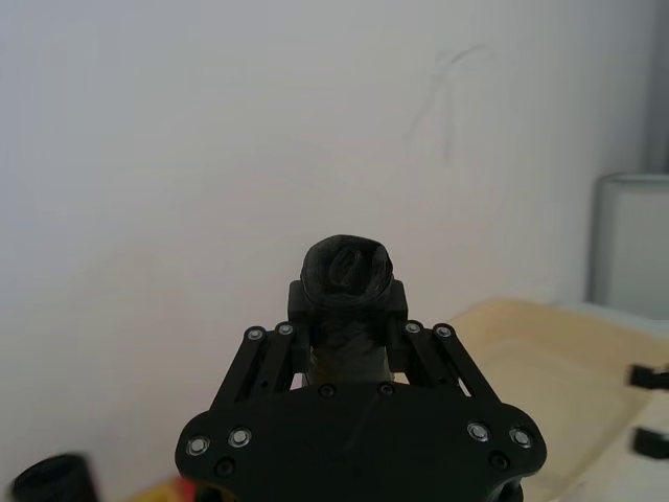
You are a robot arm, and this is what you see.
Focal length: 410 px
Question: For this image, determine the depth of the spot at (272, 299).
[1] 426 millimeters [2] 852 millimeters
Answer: [1]

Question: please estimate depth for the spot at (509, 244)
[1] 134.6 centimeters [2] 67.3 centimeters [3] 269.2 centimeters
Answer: [2]

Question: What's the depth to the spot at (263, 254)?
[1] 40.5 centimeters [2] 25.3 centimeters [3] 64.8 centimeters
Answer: [1]

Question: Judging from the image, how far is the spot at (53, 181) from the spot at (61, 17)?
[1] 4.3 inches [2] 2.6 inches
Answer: [1]

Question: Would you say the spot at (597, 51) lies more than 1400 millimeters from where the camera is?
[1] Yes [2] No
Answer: [2]

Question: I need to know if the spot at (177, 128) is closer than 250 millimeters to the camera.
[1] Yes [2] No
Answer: [2]

